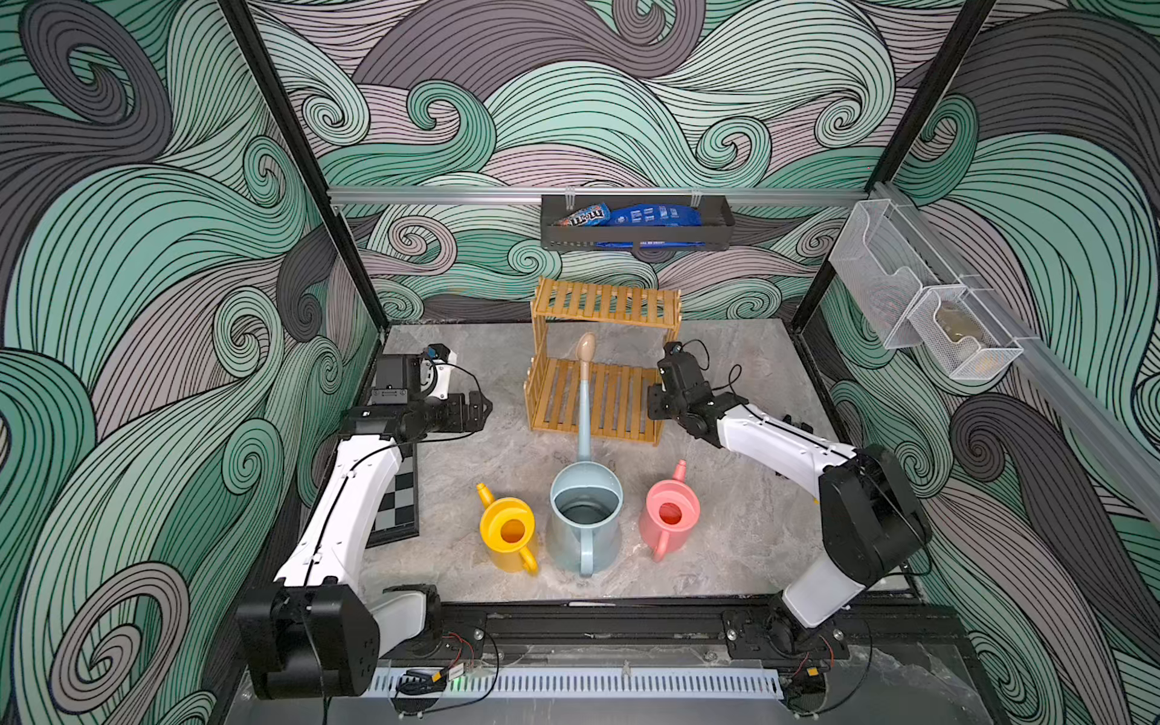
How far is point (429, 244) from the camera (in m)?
1.09
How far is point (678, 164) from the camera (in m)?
0.94
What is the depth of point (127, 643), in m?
0.56
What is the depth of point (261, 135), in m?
0.81
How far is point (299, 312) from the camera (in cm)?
91.6
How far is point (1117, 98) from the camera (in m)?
0.55
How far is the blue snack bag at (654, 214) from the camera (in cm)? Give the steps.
Edges: (609, 214), (700, 214)
Actual size ≈ 19.8 cm
Size in pixels = 700 − 609 = 91 px
Focal length ≈ 440 px
Distance from the camera = focal length × actual size / size in pixels = 440 × 19.8 / 91 = 95.7 cm
